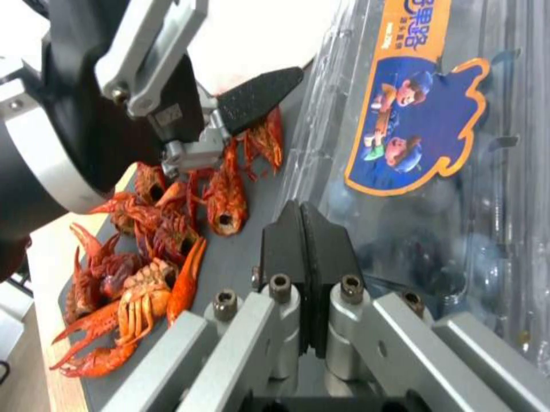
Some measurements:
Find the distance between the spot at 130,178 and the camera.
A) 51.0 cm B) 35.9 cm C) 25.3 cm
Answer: B
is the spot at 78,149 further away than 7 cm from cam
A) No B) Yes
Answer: B
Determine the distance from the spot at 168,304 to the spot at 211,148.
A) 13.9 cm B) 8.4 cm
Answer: B
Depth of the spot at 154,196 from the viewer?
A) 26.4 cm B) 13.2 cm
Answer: A
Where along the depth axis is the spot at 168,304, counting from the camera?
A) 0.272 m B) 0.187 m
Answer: B
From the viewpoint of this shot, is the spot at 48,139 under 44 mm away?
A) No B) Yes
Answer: A
